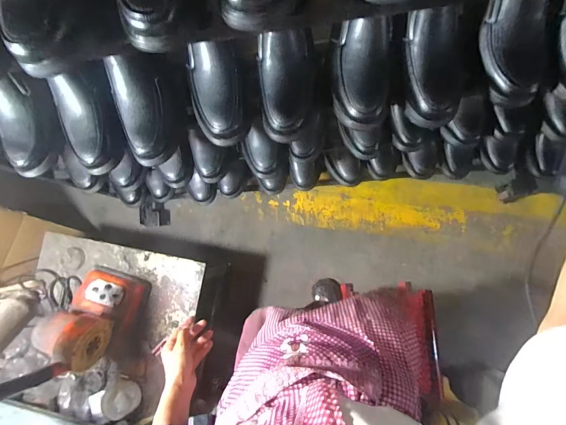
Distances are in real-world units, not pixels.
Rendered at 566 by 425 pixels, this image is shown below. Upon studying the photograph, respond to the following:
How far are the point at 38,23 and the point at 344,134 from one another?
57.0 cm

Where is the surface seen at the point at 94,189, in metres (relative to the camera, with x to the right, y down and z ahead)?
(-0.475, -0.059, 0.806)

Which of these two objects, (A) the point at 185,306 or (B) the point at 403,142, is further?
(A) the point at 185,306

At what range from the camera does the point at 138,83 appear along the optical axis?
1.691 ft

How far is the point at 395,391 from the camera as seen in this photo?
1.386 feet

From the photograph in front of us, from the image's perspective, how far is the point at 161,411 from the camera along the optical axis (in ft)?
1.549

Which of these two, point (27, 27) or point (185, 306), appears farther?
point (185, 306)

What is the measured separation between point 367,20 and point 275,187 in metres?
0.565

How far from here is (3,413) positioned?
79.4cm

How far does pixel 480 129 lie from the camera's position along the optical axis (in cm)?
69.6

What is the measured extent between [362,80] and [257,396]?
1.581 ft

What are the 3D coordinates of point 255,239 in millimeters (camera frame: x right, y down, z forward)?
(-115, 117, 1364)

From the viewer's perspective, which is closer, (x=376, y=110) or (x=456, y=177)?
(x=376, y=110)

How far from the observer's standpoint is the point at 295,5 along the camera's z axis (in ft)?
1.056

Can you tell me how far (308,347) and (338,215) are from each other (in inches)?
35.40

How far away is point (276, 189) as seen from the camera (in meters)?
0.971

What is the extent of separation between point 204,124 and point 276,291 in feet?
3.135

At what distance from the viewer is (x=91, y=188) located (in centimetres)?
79.7

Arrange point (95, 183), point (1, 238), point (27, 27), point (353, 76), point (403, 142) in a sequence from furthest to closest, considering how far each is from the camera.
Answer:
point (1, 238), point (95, 183), point (403, 142), point (353, 76), point (27, 27)

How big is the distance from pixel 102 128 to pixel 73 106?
5.6 centimetres

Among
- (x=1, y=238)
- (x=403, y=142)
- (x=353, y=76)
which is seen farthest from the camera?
(x=1, y=238)

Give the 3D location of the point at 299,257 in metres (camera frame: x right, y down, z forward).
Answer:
(0.068, 0.190, 1.341)

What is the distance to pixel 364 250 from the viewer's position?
131.7 centimetres
